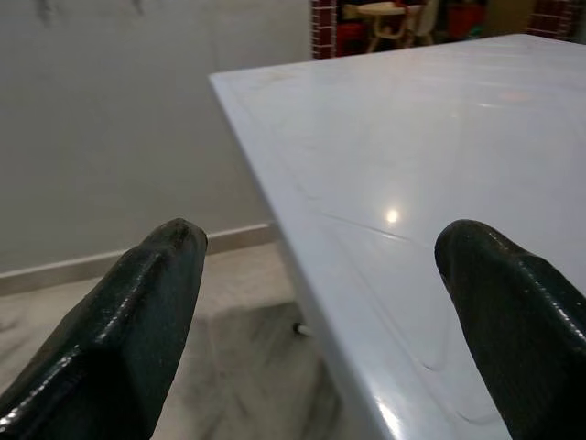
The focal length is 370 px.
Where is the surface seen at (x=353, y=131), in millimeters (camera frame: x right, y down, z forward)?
(72, -97, 439)

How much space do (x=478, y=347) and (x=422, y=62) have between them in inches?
33.08

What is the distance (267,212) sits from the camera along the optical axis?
321 millimetres

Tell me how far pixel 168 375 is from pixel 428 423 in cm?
12.2

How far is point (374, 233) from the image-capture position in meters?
0.27

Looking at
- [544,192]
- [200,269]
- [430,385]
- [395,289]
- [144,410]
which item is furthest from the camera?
[544,192]

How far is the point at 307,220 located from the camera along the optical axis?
0.29m

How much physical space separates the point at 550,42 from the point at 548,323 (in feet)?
3.57

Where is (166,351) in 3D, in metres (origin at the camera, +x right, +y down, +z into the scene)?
(-0.026, 0.028, 0.076)

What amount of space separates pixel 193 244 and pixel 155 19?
1110 mm

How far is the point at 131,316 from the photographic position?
63 millimetres

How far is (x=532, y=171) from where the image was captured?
0.33 m

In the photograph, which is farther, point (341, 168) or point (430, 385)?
point (341, 168)

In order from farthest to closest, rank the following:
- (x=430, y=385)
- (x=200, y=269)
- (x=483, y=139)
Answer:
(x=483, y=139), (x=430, y=385), (x=200, y=269)

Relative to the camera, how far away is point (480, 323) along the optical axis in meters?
0.08

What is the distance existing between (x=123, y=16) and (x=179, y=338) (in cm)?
113.7

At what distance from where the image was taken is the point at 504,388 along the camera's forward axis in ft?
0.25

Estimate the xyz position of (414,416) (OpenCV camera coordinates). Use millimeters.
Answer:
(51, 84, 155)

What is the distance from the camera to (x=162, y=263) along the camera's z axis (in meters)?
0.08

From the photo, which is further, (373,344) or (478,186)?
(478,186)

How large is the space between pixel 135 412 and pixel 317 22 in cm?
118.7

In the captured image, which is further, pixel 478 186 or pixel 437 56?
pixel 437 56

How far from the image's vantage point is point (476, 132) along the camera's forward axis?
16.43 inches
